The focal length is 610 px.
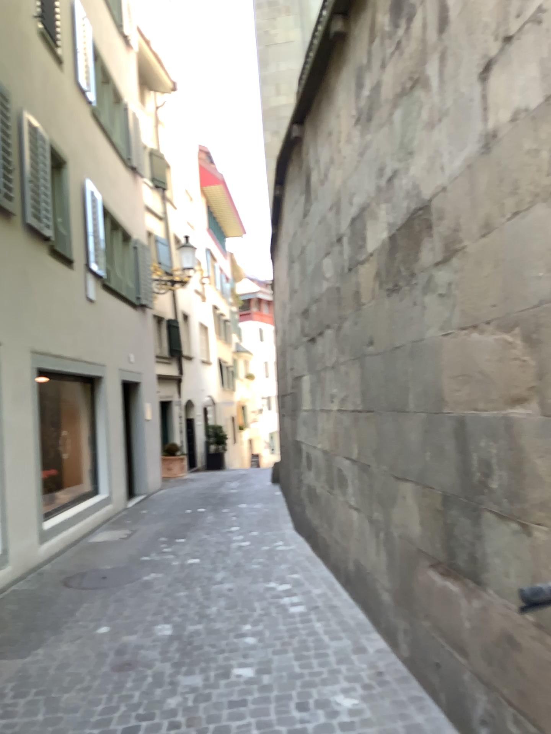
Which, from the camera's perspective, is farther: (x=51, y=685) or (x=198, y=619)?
(x=198, y=619)

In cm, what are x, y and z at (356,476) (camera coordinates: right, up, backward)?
(55, -77, -417)

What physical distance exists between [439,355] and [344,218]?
1.87 meters

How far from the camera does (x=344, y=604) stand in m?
4.21

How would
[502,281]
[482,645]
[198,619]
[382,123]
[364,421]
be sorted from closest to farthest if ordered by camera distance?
[502,281] < [482,645] < [382,123] < [364,421] < [198,619]

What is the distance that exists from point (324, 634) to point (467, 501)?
5.75 ft

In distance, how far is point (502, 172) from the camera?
2133mm

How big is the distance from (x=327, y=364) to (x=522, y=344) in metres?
2.91

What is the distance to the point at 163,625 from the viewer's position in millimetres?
4152

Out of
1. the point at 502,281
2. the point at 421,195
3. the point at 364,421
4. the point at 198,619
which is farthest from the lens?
the point at 198,619

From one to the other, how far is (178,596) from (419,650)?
2.30m

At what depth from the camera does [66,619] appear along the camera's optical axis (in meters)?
4.46

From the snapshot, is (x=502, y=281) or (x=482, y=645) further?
(x=482, y=645)

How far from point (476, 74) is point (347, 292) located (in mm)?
2065

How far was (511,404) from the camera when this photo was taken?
2.14m

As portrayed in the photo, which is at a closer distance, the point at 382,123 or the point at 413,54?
the point at 413,54

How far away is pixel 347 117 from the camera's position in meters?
4.20

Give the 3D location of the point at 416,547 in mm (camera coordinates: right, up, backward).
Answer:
(704, -923, -3055)

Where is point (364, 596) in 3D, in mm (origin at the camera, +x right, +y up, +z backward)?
(584, -1540, -4023)

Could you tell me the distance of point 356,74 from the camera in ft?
12.9

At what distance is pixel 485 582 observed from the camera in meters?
2.33

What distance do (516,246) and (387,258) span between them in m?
1.40

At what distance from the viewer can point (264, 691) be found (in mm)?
3123
